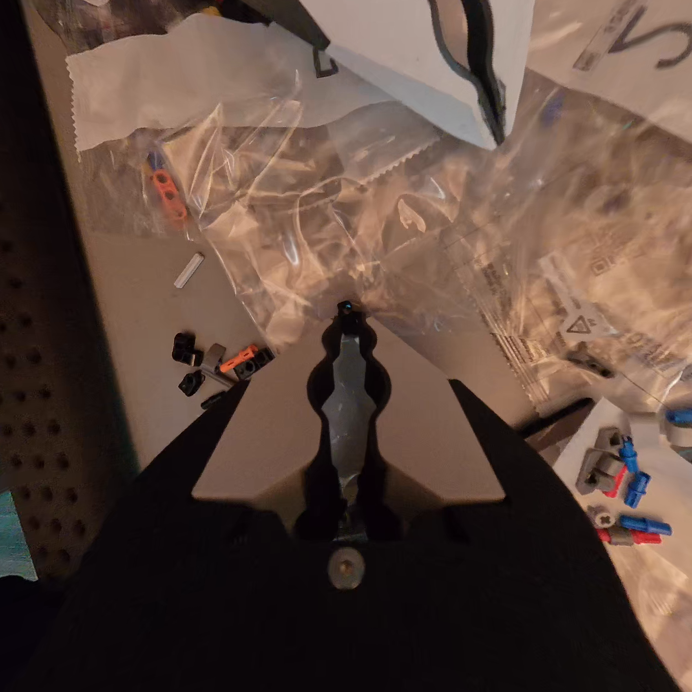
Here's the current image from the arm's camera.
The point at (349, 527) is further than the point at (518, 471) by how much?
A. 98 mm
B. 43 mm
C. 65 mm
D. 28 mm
A. 98 mm
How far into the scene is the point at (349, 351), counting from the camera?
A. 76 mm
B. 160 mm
B. 160 mm
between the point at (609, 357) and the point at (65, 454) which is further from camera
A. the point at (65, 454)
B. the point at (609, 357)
A. the point at (65, 454)
